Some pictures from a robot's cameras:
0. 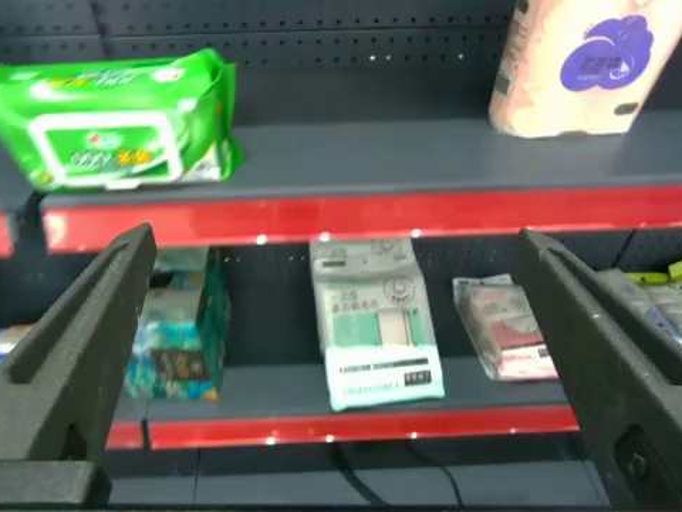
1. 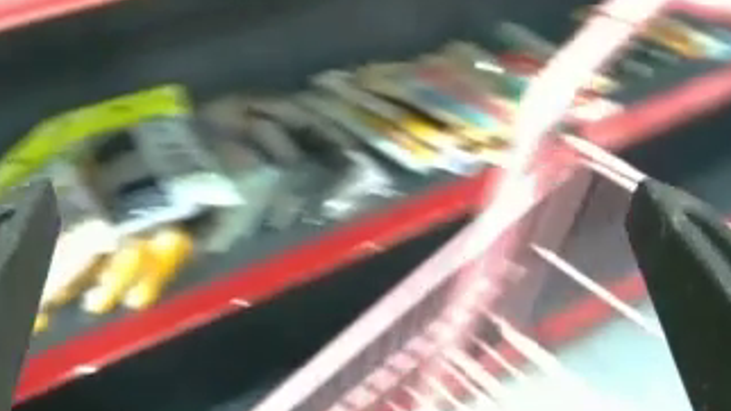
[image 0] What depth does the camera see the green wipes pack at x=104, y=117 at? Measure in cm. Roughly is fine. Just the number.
39
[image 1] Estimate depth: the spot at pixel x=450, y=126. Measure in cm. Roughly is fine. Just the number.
106
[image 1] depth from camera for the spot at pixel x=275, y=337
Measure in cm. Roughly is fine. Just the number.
122
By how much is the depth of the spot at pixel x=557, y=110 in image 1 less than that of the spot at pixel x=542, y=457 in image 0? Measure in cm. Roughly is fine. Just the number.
48
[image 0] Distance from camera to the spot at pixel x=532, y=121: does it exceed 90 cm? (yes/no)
no
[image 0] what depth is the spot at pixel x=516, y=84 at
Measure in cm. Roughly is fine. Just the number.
50
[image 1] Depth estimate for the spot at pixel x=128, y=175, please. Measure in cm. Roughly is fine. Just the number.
86
